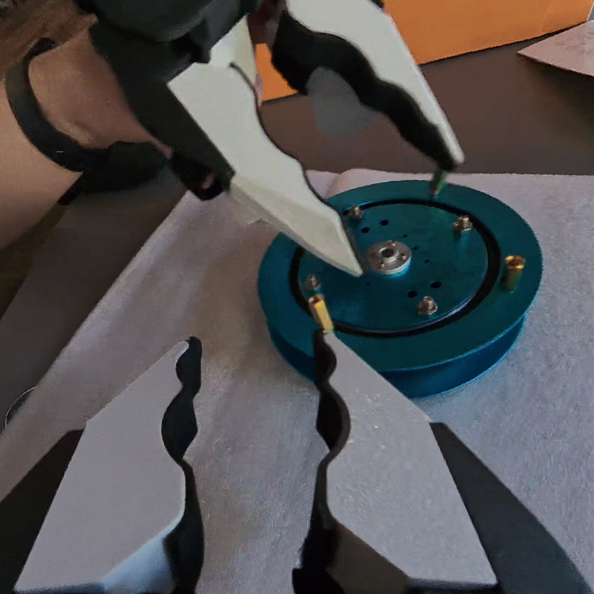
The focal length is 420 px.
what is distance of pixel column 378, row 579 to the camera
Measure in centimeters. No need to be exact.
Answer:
Depth: 6 cm.
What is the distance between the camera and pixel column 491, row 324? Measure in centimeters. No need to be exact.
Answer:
It's roughly 16 cm from the lens.
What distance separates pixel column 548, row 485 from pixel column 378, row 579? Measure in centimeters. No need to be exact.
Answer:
Close to 11 cm.
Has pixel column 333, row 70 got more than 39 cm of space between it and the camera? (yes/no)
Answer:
No
